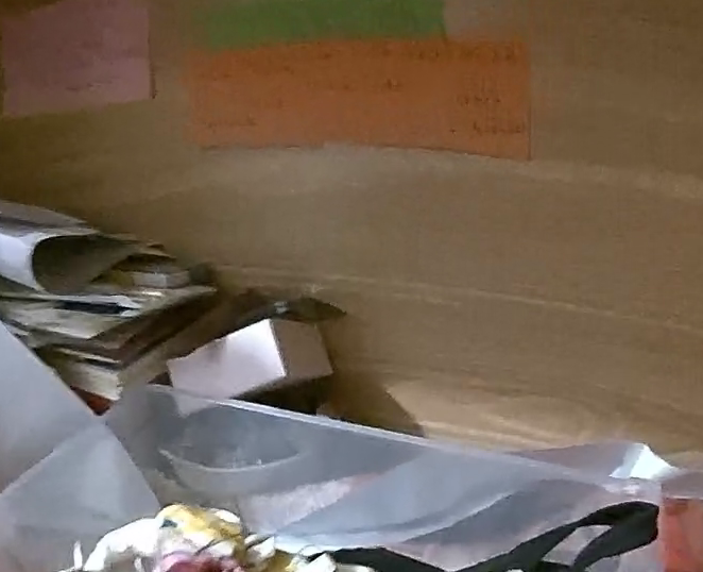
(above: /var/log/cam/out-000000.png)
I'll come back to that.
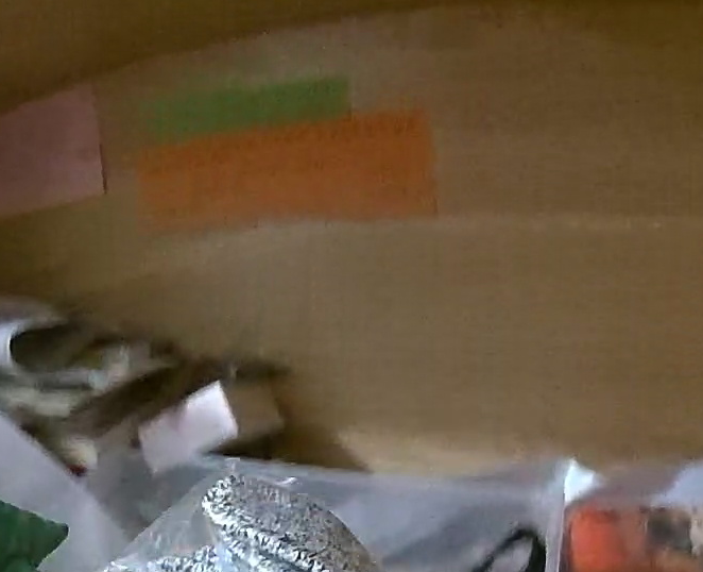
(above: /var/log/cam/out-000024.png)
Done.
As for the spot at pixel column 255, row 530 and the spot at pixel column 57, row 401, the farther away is the spot at pixel column 57, row 401.
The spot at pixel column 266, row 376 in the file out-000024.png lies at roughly 445 millimetres from the camera.
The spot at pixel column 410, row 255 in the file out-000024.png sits 402 millimetres from the camera.
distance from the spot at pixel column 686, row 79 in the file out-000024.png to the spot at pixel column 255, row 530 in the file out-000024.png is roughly 339 millimetres
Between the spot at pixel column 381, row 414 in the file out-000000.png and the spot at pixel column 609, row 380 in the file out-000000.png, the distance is 143 millimetres.
